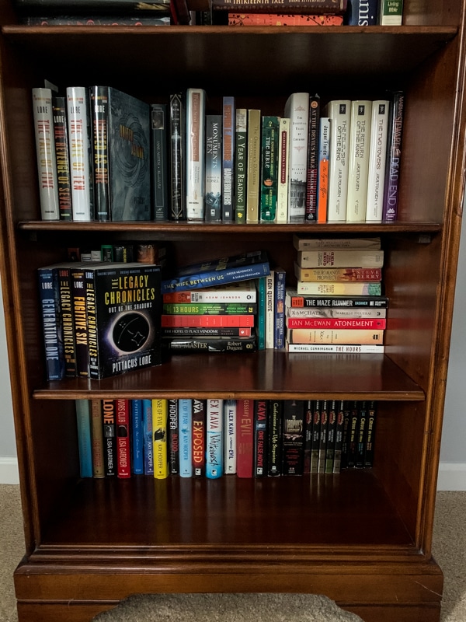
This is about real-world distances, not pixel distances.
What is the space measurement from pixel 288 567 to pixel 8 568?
0.70 metres

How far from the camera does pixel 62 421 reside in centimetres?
118

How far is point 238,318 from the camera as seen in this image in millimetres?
1194

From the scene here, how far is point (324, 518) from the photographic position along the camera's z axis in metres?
1.12

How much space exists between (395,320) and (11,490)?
4.15 feet

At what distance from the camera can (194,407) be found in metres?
1.24

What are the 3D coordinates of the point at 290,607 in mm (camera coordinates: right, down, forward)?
(131, 681, 1086)

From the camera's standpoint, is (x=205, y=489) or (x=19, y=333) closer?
(x=19, y=333)

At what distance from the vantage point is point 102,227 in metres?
0.92

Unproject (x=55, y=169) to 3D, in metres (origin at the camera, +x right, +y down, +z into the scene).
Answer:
(-0.37, -0.30, 0.99)

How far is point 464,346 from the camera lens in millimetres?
1419

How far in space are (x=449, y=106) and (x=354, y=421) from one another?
2.61ft

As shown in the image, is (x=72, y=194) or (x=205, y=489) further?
(x=205, y=489)

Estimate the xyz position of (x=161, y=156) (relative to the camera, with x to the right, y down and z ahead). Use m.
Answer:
(-0.16, -0.35, 1.07)

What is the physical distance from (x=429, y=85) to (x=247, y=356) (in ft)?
2.33

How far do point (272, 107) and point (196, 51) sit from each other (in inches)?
13.2

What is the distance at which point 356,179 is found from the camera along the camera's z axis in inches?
42.1

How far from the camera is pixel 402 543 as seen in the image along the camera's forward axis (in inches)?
40.8

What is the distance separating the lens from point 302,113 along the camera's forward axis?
104 cm

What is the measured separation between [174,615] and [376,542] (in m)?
0.48

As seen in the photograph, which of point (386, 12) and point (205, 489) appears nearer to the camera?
point (386, 12)
